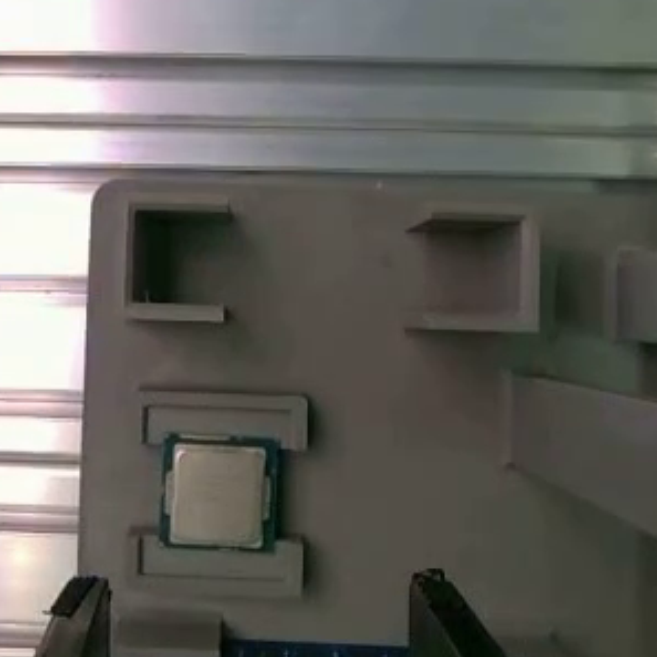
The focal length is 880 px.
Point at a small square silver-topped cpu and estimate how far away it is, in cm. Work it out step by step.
Location: (217, 505)
Endpoints: (165, 491), (271, 495)
Apparent size = sqrt((271 - 165)**2 + (495 - 491)**2) = 106 px
True size ~ 3.4 cm
Depth = focal length * true size / apparent size = 880 * 3.4 / 106 = 28.2 cm
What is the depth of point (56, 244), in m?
0.310
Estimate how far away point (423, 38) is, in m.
0.310
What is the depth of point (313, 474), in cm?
29.6
